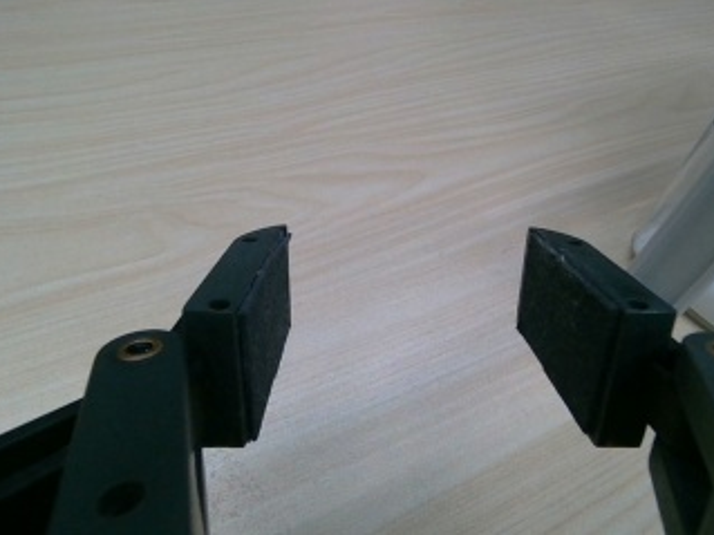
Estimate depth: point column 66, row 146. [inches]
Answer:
Maybe 9.3 in.
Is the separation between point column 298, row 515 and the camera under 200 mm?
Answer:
yes
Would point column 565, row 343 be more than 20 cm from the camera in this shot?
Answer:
no
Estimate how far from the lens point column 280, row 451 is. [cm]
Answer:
It's about 14.7 cm away.
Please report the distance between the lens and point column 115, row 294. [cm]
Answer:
Maybe 18.1 cm.
